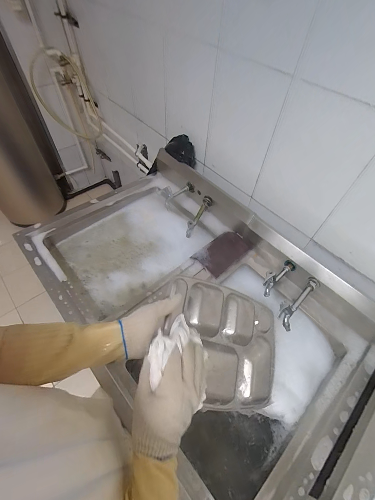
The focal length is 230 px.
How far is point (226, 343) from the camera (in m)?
0.52
